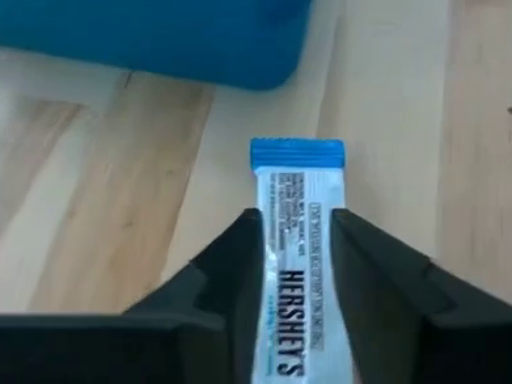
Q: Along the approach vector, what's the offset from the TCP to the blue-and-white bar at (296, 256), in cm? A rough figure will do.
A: Looks like 1 cm.
